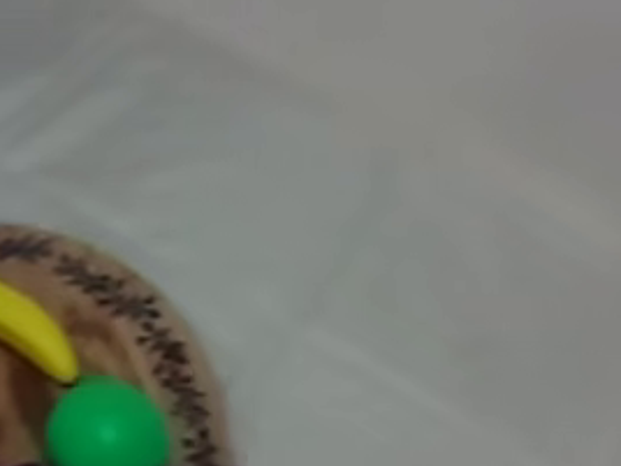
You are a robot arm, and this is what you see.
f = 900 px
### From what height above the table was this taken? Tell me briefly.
The camera is 472 mm above the table.

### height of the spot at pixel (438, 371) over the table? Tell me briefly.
The spot at pixel (438, 371) is 0 mm above the table.

